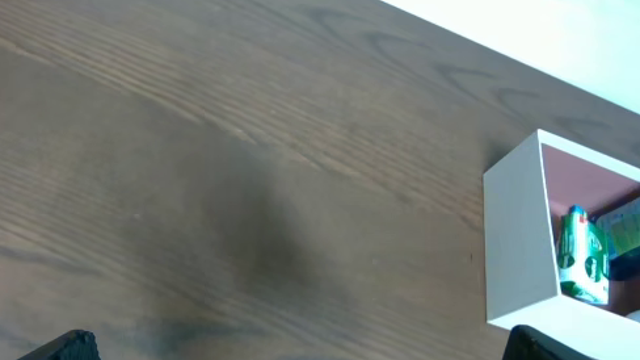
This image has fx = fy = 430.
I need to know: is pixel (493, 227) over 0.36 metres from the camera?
Yes
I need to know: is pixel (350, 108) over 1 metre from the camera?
No
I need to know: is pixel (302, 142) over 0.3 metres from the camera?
Yes
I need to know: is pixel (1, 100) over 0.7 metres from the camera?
No
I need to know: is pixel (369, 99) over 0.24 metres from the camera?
Yes
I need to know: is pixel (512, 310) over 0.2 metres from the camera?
Yes
